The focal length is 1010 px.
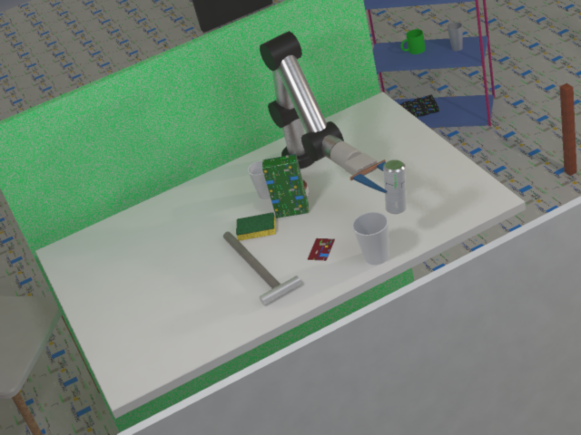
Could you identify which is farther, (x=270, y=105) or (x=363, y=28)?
(x=363, y=28)

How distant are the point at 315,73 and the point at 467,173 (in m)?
0.61

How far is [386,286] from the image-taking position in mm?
3706

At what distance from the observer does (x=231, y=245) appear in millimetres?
2725

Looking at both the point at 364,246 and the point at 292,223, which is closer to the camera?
the point at 364,246

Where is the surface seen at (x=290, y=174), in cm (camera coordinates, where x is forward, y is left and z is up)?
(271.1, 0.1, 11.5)

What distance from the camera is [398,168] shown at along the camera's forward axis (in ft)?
8.10

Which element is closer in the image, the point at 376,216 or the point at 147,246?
the point at 376,216

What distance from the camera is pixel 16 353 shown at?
3.30m

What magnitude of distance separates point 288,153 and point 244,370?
98.2 cm

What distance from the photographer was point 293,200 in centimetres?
276.7

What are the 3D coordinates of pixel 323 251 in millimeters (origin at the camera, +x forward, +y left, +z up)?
(2653, -87, -89)

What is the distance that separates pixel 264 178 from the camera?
111.45 inches

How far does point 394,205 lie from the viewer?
2.52 m

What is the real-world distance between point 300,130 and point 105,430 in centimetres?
138.4

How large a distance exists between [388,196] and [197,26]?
3.62 m

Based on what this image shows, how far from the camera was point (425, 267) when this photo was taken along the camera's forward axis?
12.765 ft
